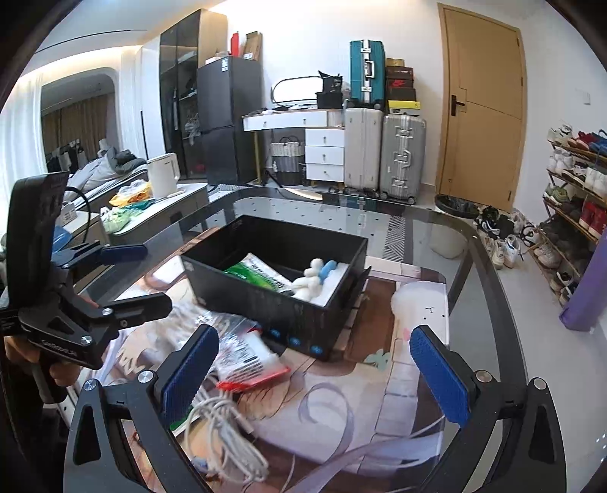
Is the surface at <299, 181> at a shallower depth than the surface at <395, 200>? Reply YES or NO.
NO
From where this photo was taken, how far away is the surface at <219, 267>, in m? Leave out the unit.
0.29
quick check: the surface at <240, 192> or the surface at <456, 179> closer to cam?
surface at <240, 192>
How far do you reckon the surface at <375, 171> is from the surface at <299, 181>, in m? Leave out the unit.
0.75
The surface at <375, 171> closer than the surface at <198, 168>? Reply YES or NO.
YES
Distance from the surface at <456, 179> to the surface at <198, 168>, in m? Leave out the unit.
2.92
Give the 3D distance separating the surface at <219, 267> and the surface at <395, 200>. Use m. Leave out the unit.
1.83
